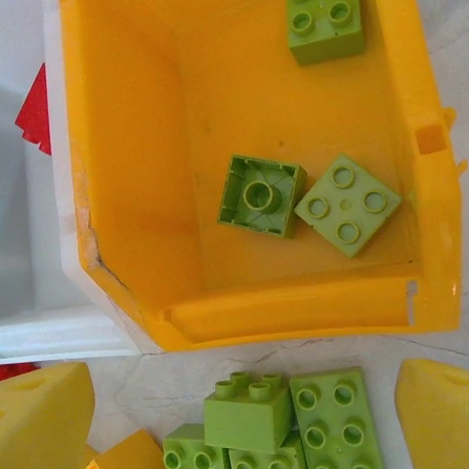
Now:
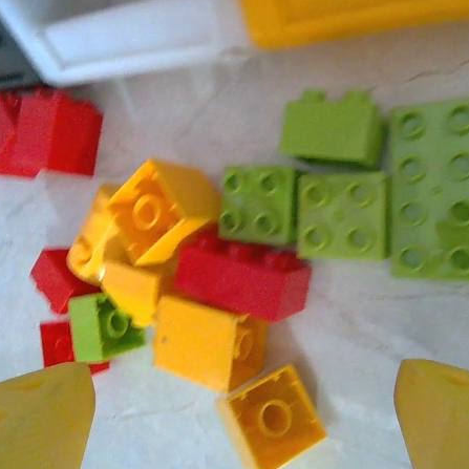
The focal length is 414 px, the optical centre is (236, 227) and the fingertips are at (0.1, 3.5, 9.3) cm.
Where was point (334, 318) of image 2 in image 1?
out of view
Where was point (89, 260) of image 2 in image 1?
out of view
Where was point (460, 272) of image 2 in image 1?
out of view
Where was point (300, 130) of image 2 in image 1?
[217, 430]
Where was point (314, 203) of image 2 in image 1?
out of view
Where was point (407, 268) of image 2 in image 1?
out of view
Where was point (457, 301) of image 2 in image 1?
out of view
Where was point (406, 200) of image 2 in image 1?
[318, 464]
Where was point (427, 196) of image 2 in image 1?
[333, 457]
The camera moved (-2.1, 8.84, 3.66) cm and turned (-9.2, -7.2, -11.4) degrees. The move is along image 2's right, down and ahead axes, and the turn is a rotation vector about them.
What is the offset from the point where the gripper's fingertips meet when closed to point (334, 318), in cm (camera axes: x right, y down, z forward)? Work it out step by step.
In image 1: out of view, so can't triangulate
Estimated depth ~ 17.1 cm
Right of the camera = (x - centre x) * depth / focal length = (334 - 236) * 17.1 / 414 = 4.0 cm
Down from the camera = (y - centre y) * depth / focal length = (318 - 227) * 17.1 / 414 = 3.8 cm
From the fingertips = (right, down, depth) - fingertips = (4.0, 3.8, 17.1) - (0.1, 3.5, 9.3) = (3.9, 0.3, 7.8) cm
Between the fingers? no
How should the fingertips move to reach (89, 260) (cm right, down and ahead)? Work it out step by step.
In image 1: out of view, so can't triangulate
Estimated depth ~ 20.4 cm
Right of the camera = (x - centre x) * depth / focal length = (89 - 236) * 20.4 / 414 = -7.2 cm
Down from the camera = (y - centre y) * depth / focal length = (260 - 227) * 20.4 / 414 = 1.6 cm
From the fingertips = (right, down, depth) - fingertips = (-7.2, 1.6, 20.4) - (0.1, 3.5, 9.3) = (-7.3, -1.9, 11.1) cm
Between the fingers? no
